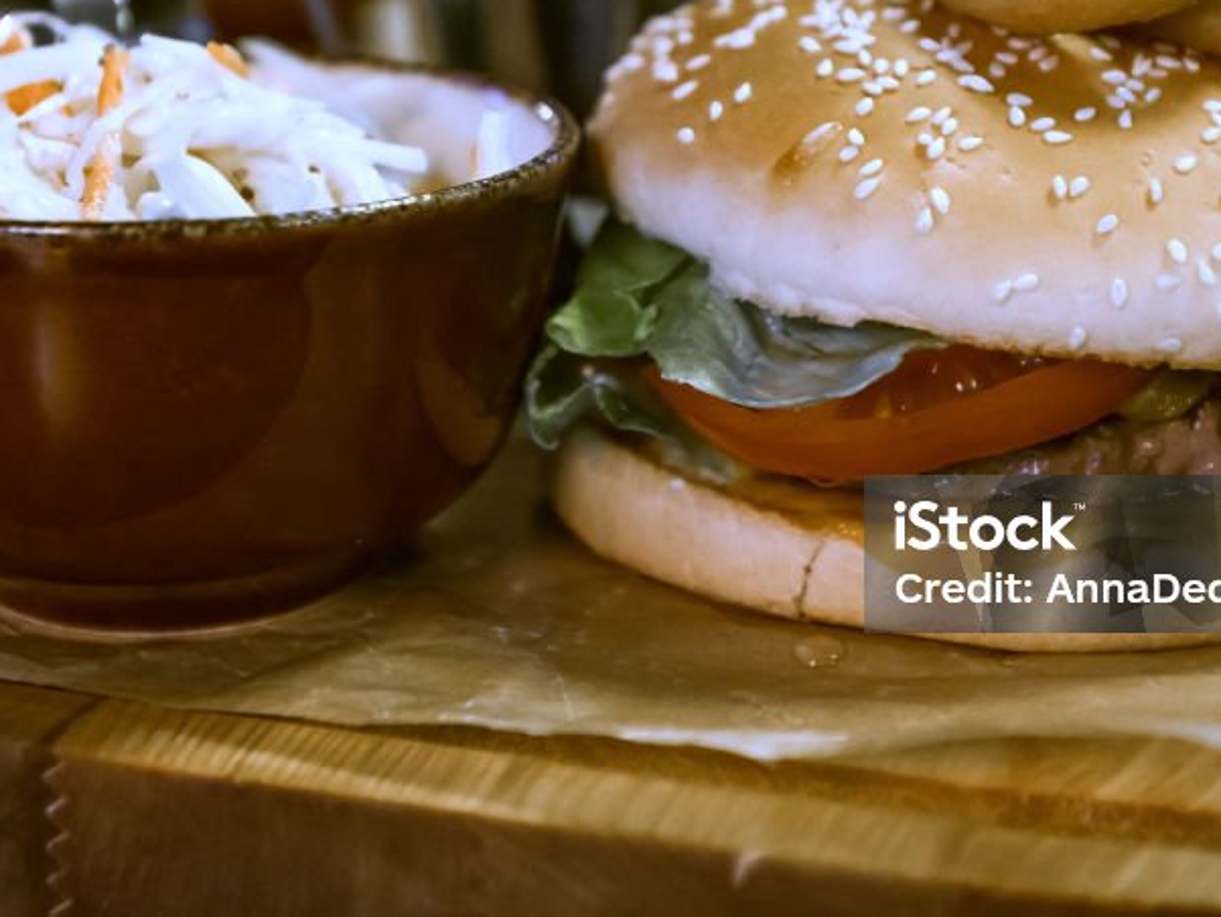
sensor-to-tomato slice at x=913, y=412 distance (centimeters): 33.4
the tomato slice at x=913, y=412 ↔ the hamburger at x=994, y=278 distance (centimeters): 2.2
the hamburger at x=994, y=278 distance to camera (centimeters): 32.1
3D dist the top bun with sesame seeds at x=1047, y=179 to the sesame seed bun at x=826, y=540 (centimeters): 5.1
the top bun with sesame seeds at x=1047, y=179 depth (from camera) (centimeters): 32.6
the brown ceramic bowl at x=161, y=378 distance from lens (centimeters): 30.5
